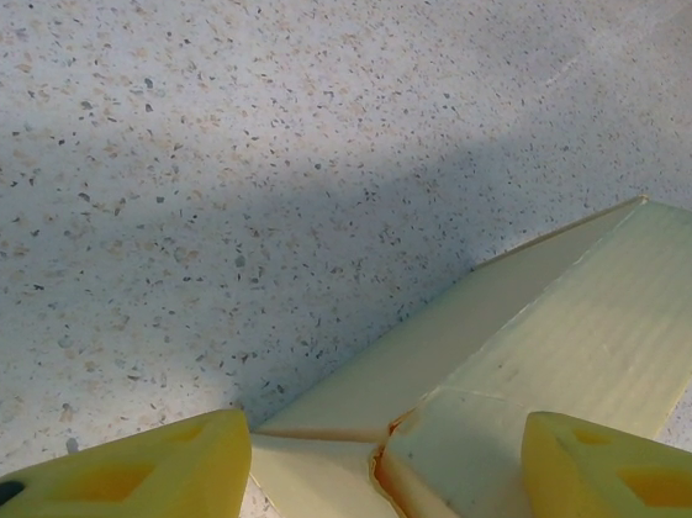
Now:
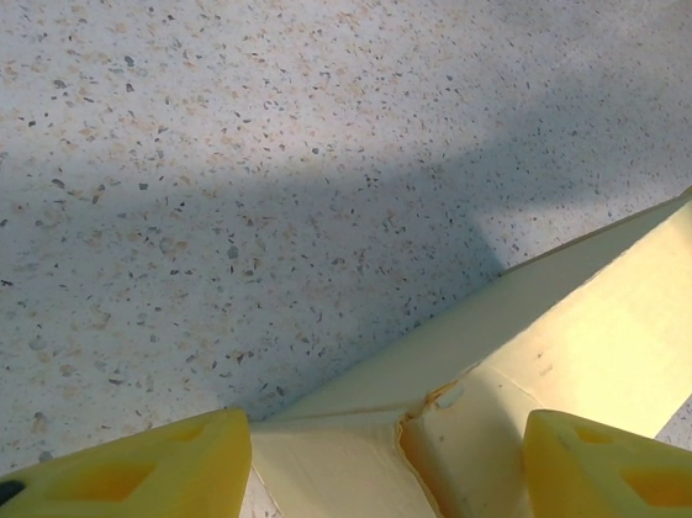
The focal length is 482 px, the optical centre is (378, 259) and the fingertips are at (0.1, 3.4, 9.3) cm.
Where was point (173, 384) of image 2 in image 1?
[184, 380]
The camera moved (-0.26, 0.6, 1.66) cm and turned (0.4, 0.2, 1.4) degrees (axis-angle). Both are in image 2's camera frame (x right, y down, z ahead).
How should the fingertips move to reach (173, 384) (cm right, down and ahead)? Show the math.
Match in image 1: (184, 380)
Lens distortion: small
Without the rotation = (184, 380) rotated by (-0.4, -0.2, -1.4) degrees = (185, 388)
Disparity in x = 185 - 173 = 12 px
Pixels from centre = 185 - 378 = -193 px
Depth = (focal length * move right - pixels from centre * move ahead) / disparity = (482 * (-0.26) - (-193) * 1.66) / 12 = (-125.32 - (-320.38)) / 12 = 195.06 / 12 = 16.3 cm
Right of the camera = (x - centre x) * depth / focal length = (173 - 378) * 16.3 / 482 = -6.9 cm
Down from the camera = (y - centre y) * depth / focal length = (384 - 259) * 16.3 / 482 = 4.2 cm
Offset = (right, down, depth) - fingertips = (-6.9, 4.2, 16.3) - (0.1, 3.4, 9.3) = (-7.0, 0.8, 7.0) cm
Between the fingers? no
